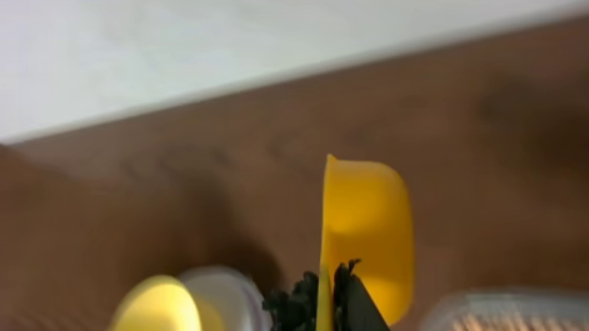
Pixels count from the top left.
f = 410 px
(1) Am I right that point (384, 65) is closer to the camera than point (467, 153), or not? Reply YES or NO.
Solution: NO
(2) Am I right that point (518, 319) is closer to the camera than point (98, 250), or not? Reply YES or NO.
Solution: YES
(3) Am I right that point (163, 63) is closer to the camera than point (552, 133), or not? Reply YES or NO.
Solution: NO
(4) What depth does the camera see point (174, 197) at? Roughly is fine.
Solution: Roughly 55 centimeters.
